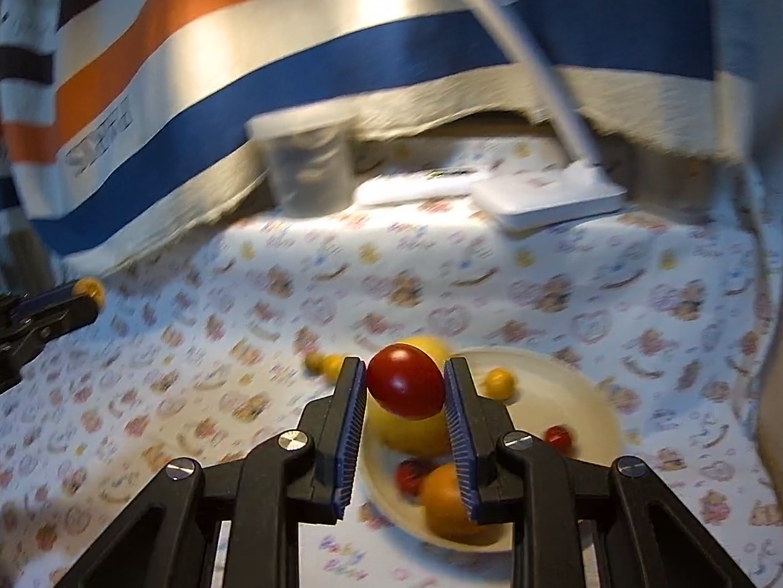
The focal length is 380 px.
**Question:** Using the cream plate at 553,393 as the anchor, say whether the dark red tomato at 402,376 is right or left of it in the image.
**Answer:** left

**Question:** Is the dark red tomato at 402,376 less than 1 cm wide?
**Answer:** no

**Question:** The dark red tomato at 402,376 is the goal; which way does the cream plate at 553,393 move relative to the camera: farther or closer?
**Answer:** closer

